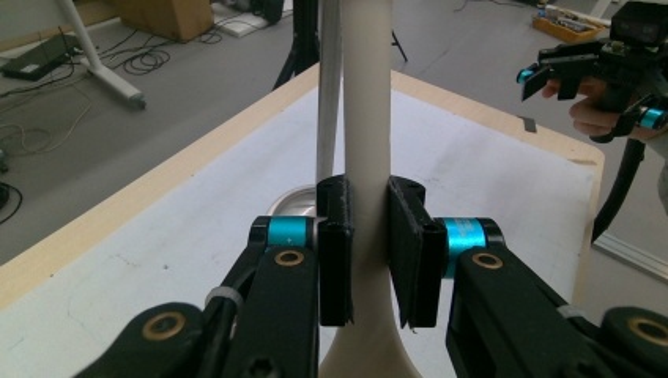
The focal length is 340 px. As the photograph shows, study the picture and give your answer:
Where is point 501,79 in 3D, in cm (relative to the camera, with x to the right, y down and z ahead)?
(99.9, -65.3, 203.0)

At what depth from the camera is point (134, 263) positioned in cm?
39.8

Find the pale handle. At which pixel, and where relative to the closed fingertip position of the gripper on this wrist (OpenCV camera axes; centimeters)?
(371, 158), offset (0.1, -1.6, -1.5)

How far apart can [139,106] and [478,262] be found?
1.86 meters

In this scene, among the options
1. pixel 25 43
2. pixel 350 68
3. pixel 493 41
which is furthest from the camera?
pixel 493 41

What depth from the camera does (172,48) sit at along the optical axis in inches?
79.42

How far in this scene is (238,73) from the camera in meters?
1.88

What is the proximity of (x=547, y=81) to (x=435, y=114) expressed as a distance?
28.5cm

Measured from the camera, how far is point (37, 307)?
1.170ft

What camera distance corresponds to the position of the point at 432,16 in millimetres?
2607

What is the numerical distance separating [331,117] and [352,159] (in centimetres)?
22.1

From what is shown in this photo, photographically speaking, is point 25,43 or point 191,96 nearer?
point 191,96

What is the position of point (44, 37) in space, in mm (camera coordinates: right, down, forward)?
(-1627, -855, 1910)

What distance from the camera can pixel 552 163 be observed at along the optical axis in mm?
568

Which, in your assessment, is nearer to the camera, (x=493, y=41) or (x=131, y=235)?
(x=131, y=235)

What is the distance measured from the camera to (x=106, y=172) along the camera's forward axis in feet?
4.40

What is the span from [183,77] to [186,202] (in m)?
1.60

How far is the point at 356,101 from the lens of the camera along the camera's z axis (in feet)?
0.31
